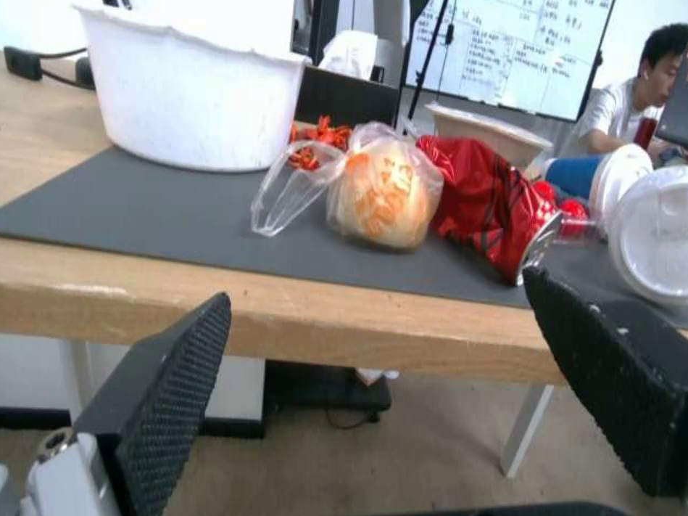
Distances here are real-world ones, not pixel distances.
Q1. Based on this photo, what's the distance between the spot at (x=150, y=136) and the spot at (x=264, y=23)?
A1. 17.5 in

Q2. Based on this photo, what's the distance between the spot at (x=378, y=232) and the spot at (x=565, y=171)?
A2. 13.8 in

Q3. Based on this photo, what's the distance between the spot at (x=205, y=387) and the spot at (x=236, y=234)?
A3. 5.9 in

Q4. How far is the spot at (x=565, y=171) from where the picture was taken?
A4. 18.2 in

